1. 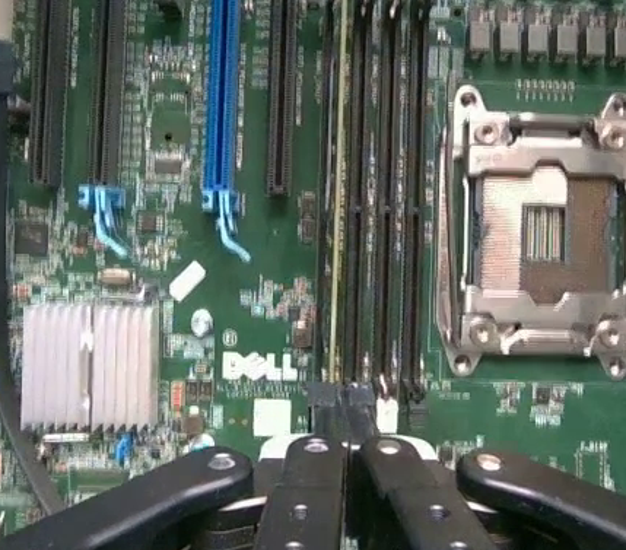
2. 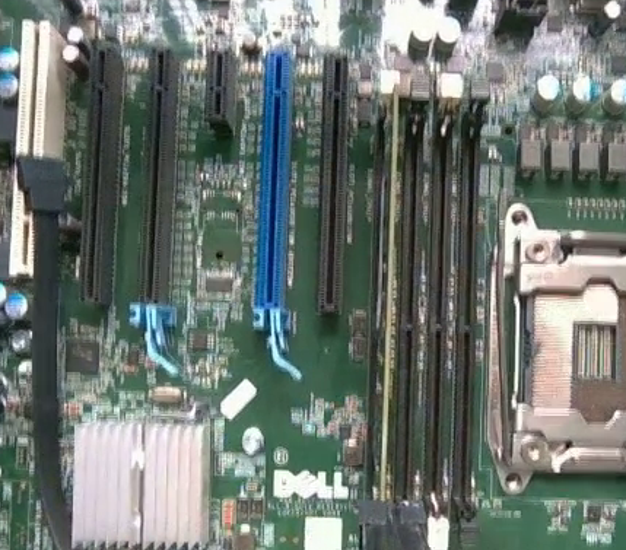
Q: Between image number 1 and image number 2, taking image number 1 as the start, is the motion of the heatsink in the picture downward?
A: yes
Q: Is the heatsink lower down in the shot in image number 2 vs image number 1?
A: yes
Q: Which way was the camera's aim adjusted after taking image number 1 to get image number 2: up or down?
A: up
